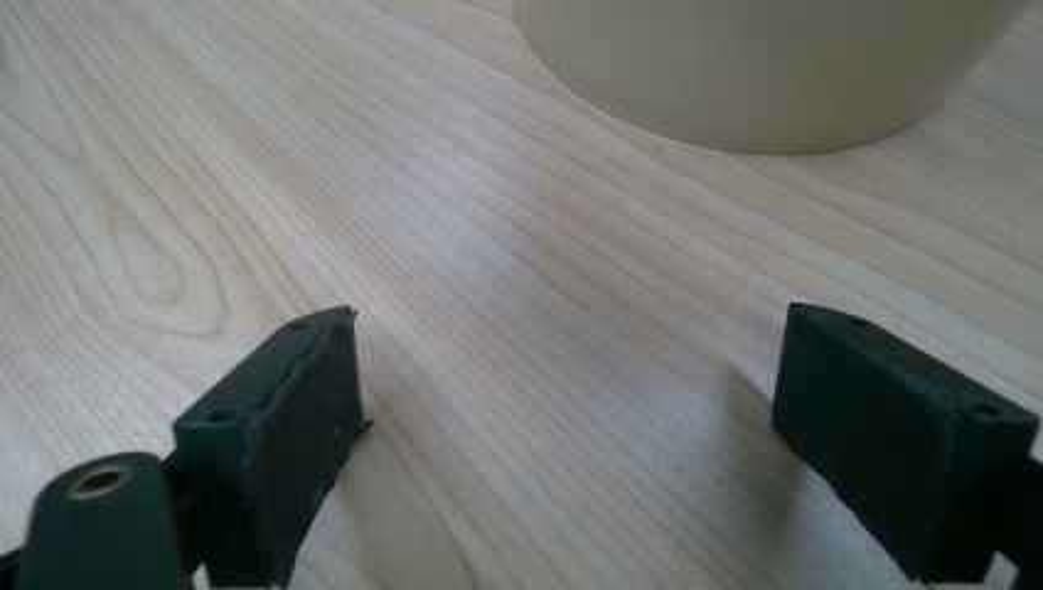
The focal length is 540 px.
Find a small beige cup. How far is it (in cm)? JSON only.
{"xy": [776, 77], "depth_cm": 11.2}
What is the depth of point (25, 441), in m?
0.098
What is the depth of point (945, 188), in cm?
12.6
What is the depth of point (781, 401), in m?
0.094
